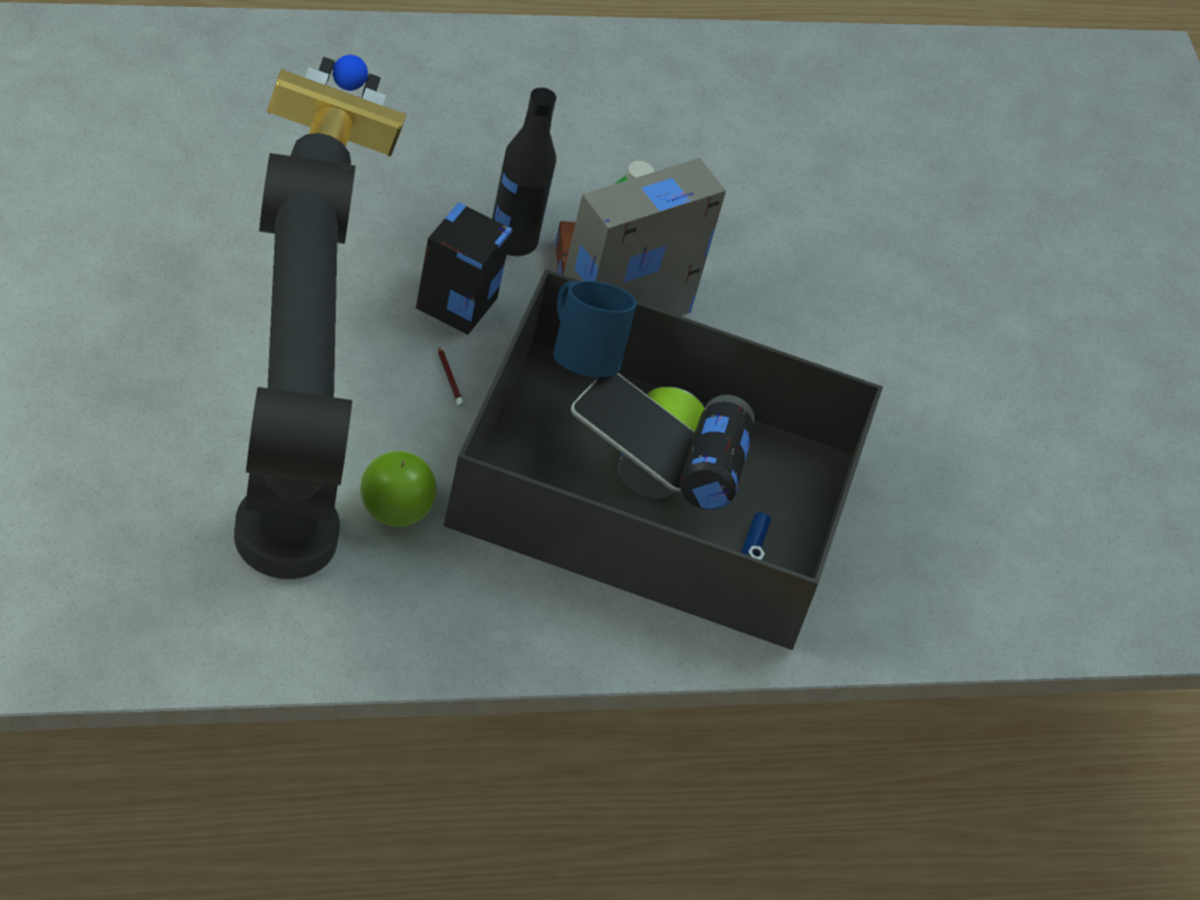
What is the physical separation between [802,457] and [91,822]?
1030 mm

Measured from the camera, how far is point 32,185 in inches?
125.17

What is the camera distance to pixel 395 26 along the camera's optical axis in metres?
3.460

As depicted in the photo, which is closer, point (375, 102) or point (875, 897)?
point (375, 102)

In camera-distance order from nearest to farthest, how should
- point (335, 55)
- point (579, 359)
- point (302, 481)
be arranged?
point (302, 481), point (579, 359), point (335, 55)

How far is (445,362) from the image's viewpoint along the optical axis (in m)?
3.104

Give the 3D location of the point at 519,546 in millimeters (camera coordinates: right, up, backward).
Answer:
(-87, -104, -2948)

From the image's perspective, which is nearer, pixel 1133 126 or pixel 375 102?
pixel 375 102

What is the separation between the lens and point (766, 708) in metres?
3.715

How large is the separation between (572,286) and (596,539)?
28.9 centimetres

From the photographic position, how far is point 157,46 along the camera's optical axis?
3.363m

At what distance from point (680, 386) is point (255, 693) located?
64.8cm

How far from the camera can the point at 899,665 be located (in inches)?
116.05

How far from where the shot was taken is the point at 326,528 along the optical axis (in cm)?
288.9

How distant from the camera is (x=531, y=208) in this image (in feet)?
10.433

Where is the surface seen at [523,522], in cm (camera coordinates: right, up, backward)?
(-8.2, -7.7, -291.7)

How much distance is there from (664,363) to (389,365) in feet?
1.024
